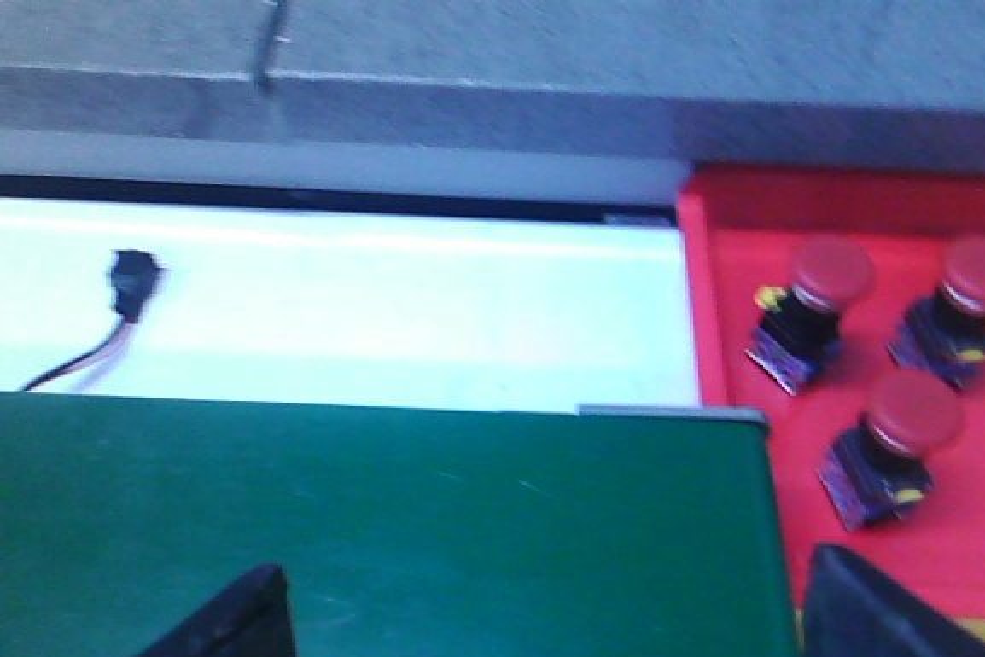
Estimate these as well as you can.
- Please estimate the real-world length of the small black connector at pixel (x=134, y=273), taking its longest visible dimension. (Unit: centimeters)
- approximately 3.8 centimeters
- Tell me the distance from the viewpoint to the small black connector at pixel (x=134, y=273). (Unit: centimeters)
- approximately 44.7 centimeters
